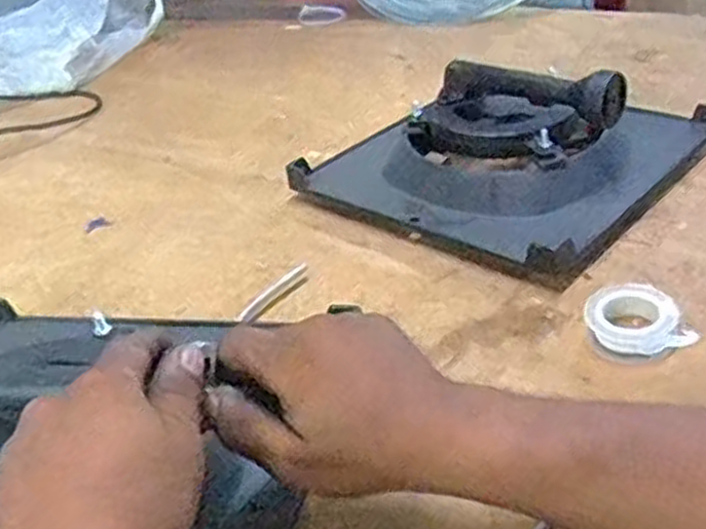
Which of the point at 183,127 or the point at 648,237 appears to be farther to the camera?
the point at 183,127

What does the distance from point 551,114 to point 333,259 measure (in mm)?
222

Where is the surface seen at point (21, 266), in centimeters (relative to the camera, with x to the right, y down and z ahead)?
(-28.8, 0.1, 74.5)

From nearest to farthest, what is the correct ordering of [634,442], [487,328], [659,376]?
[634,442] → [659,376] → [487,328]

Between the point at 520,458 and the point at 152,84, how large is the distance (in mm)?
895

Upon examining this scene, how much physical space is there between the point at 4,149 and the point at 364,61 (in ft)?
1.478

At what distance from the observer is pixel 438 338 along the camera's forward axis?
0.559 m

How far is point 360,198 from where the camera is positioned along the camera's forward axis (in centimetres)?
72.4

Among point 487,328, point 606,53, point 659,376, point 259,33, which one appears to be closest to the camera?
point 659,376

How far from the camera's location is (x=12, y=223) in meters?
0.819

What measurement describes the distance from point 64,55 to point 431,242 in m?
0.697

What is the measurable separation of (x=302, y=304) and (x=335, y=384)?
0.264 meters

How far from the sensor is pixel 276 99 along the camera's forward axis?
994 mm

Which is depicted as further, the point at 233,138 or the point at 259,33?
the point at 259,33

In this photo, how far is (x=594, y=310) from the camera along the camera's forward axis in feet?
1.723

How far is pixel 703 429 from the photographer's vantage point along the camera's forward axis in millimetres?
352

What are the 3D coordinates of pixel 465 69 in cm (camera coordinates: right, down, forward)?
(10.5, -18.2, 72.8)

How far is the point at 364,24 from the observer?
119.6 cm

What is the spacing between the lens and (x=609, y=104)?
63.3 centimetres

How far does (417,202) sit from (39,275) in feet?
1.088

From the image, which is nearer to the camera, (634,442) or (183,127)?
(634,442)

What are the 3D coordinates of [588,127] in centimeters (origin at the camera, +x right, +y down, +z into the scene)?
(20.1, -11.6, 65.7)

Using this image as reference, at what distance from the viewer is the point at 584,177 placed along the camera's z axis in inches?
25.70
